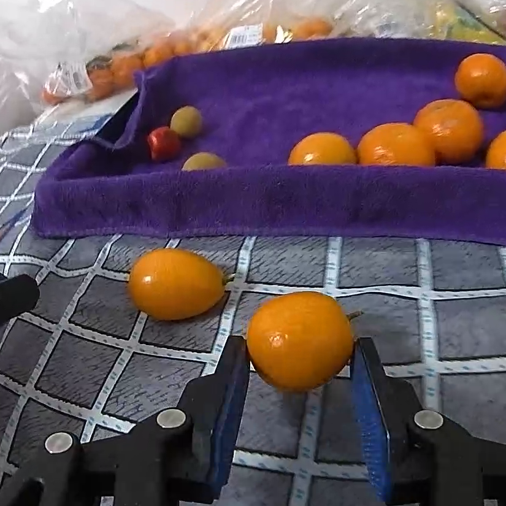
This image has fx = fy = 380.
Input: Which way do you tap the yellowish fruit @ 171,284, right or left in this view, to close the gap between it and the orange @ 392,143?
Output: right
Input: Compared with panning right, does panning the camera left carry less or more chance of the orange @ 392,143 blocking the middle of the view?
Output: less
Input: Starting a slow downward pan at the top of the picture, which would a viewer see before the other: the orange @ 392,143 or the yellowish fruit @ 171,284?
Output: the orange
